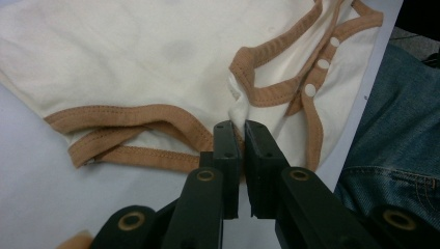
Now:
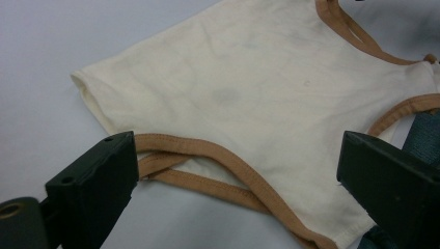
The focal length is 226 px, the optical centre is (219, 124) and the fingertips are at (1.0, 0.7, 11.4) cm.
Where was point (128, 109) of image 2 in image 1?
[49, 76]
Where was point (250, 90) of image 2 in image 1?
[207, 42]
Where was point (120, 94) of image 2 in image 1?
[36, 58]
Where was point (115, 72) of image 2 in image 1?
[23, 24]
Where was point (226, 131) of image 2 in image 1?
[183, 93]
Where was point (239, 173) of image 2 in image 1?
[197, 138]
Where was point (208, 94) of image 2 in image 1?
[156, 50]
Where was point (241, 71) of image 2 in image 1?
[194, 18]
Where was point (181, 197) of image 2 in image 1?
[138, 177]
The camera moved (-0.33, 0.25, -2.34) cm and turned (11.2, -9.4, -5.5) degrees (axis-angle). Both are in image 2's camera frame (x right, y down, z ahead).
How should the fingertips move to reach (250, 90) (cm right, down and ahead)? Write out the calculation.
Same point in image 1: (207, 42)
Lens distortion: small
Without the rotation = (207, 42) rotated by (-11.2, 9.4, 5.5) degrees = (249, 90)
Parallax in x = 249 − 250 = -1 px, too small to triangulate
Estimated depth ≈ 19.8 cm
Right of the camera = (x − centre x) × depth / focal length = (250 − 219) × 19.8 / 226 = 2.7 cm
Down from the camera = (y − centre y) × depth / focal length = (90 − 124) × 19.8 / 226 = -3.0 cm
Offset = (right, down, depth) − fingertips = (2.7, -3.0, 19.8) − (1.0, 0.7, 11.4) = (1.7, -3.7, 8.4) cm
Would closing now pinch that exact spot? no
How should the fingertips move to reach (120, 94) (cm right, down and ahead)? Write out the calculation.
Same point in image 1: (36, 58)
Lens distortion: small
Without the rotation = (36, 58) rotated by (-11.2, 9.4, 5.5) degrees = (100, 95)
Parallax in x = 100 − 120 = -20 px
Pixels from centre = 100 − 219 = -119 px
Depth = (focal length × move right − pixels from centre × move ahead) / parallax = (226 × (-0.33) − (-119) × (-2.34)) / (-20) = (-74.58 − 278.46) / (-20) = -353.04 / (-20) = 17.7 cm
Right of the camera = (x − centre x) × depth / focal length = (120 − 219) × 17.7 / 226 = -7.8 cm
Down from the camera = (y − centre y) × depth / focal length = (94 − 124) × 17.7 / 226 = -2.3 cm
Offset = (right, down, depth) − fingertips = (-7.8, -2.3, 17.7) − (1.0, 0.7, 11.4) = (-8.8, -3.0, 6.3) cm
Would closing now pinch that exact spot? no
